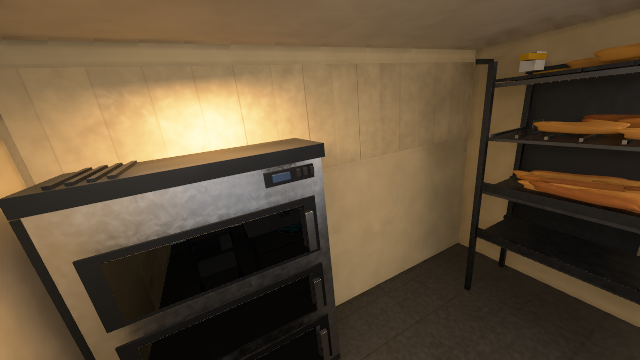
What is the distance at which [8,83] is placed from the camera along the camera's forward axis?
1.332 m

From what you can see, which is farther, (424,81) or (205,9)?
(424,81)

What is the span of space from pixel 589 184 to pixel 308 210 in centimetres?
252.3

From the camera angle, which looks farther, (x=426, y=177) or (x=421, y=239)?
(x=421, y=239)

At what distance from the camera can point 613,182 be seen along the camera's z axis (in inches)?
79.98

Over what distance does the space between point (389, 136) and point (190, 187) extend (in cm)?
217.1

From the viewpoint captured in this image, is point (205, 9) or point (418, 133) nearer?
point (205, 9)

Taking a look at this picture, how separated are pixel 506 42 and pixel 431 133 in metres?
1.351

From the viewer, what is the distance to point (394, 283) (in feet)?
10.697

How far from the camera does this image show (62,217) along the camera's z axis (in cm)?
114.8

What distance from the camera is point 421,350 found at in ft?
7.748

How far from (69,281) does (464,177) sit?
4.397 m

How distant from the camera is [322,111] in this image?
2271mm

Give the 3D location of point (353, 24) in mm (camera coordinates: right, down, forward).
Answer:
(238, -1105, 1640)

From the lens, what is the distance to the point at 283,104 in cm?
208.1

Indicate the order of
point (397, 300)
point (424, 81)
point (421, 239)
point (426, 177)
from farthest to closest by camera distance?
point (421, 239) > point (426, 177) > point (397, 300) > point (424, 81)

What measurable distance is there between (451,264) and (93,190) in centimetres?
410.9

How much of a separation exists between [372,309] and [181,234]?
249.3 centimetres

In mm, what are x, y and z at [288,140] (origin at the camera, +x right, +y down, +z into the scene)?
(-271, -340, 1984)

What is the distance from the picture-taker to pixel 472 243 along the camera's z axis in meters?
2.814

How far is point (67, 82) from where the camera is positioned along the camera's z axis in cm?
143.8

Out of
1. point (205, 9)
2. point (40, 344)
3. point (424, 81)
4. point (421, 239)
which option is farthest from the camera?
point (421, 239)

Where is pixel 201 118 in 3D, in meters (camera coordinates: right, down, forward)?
(-0.931, -0.483, 1.812)
